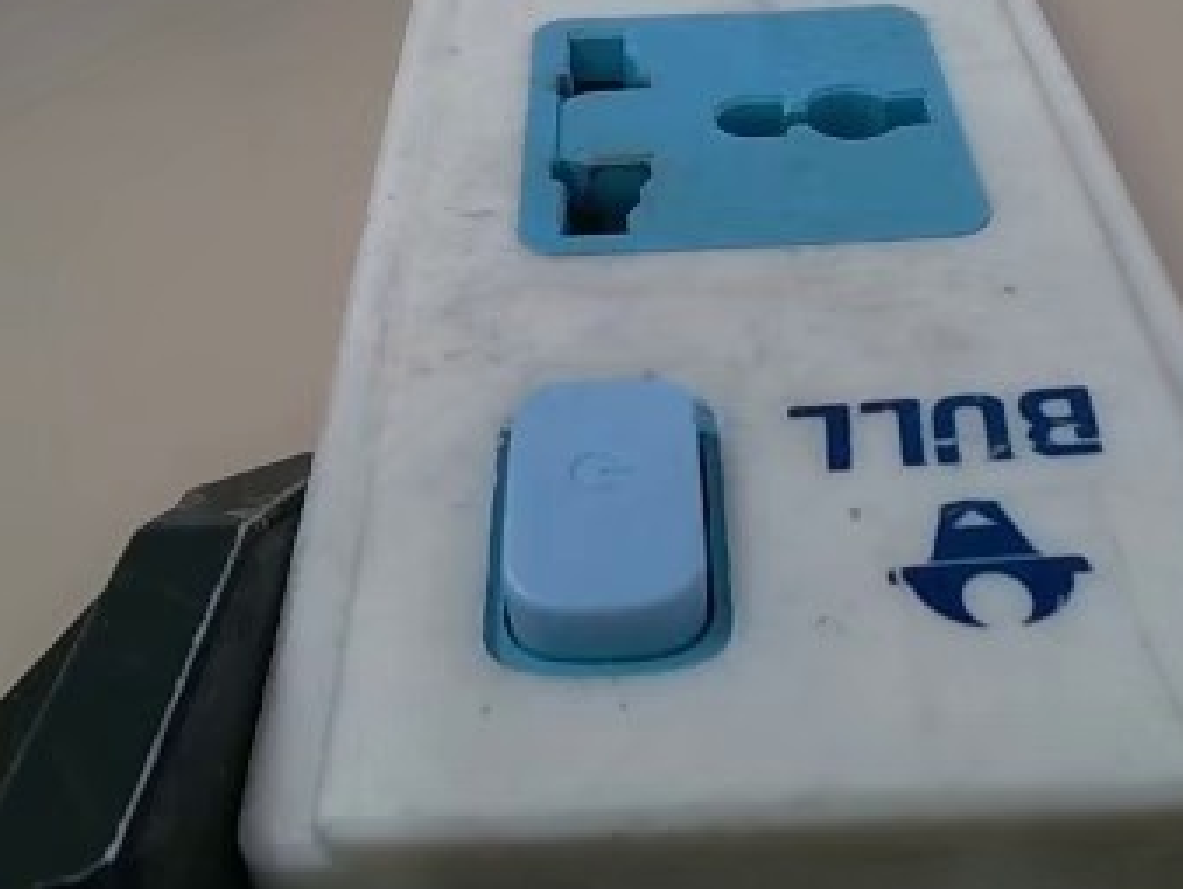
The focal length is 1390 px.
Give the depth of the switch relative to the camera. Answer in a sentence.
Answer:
The depth is 6.9 cm.
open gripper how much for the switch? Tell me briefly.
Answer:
1.0 cm, roughly.
